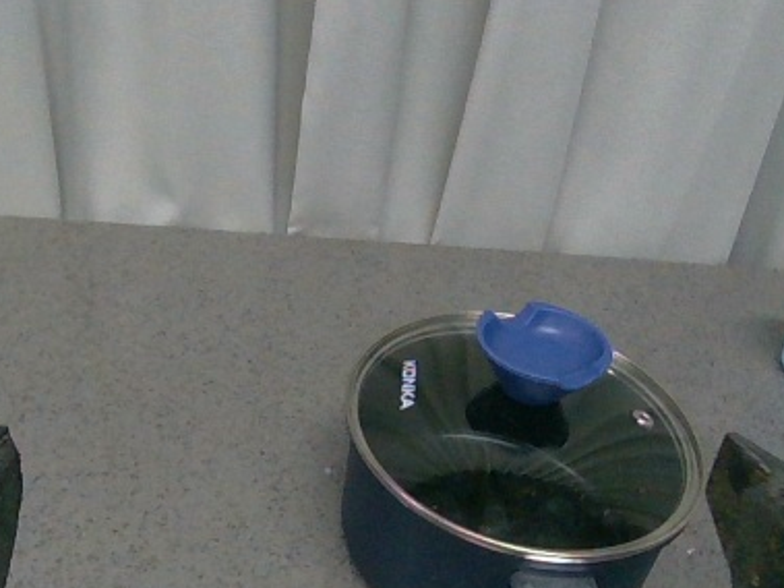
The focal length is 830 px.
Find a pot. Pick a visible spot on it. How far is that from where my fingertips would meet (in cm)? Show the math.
Where the fingertips would meet: pixel (366, 458), depth ~ 10.2 cm
Pot: pixel (524, 471), depth ~ 37.6 cm
Forward = object depth - fingertip depth = 37.6 - 10.2 = 27.4 cm
Right of the fingertips ~ 10.0 cm
Down from the fingertips ~ 5.6 cm
Distance = sqrt(forward**2 + right**2 + down**2) = sqrt(27.4**2 + 10.0**2 + 5.6**2) = 29.7 cm
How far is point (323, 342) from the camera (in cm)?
59.5
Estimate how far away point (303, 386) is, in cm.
55.2
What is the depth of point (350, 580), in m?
0.421
